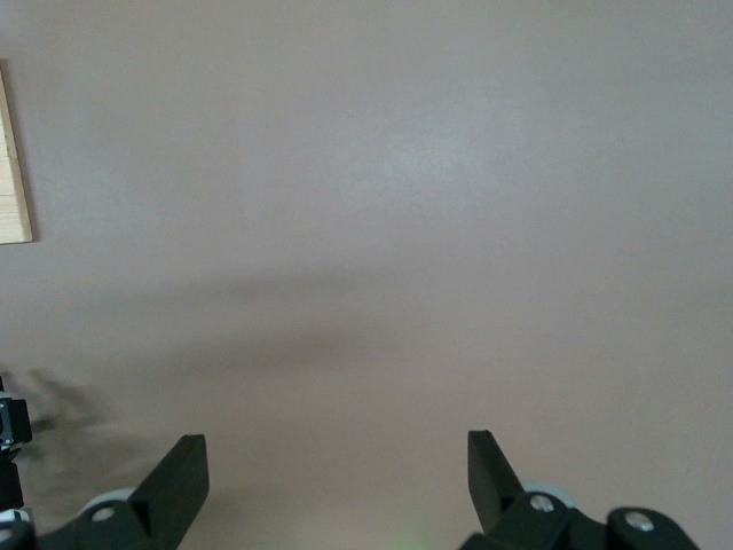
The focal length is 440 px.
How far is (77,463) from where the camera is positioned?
0.658 metres

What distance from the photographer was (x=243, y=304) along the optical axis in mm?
628

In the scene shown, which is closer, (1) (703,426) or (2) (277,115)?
(2) (277,115)

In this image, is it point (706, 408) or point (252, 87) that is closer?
point (252, 87)

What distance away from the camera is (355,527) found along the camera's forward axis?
677 mm

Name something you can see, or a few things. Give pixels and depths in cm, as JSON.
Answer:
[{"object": "board", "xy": [14, 172], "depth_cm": 58.8}]

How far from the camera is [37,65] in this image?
58.1 cm

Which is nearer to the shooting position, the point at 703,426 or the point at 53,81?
the point at 53,81

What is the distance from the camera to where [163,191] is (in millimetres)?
606

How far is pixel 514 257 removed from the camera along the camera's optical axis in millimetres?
623

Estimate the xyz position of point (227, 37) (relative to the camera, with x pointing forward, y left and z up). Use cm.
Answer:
(58.0, 18.7, 31.6)

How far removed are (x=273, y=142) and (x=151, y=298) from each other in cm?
27.9

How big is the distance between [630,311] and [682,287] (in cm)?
8.1

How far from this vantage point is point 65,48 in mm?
579

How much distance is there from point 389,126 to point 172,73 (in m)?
0.298

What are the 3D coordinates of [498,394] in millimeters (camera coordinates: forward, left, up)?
(650, -190, -173)

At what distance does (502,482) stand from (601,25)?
0.664 m

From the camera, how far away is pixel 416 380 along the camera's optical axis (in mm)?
646
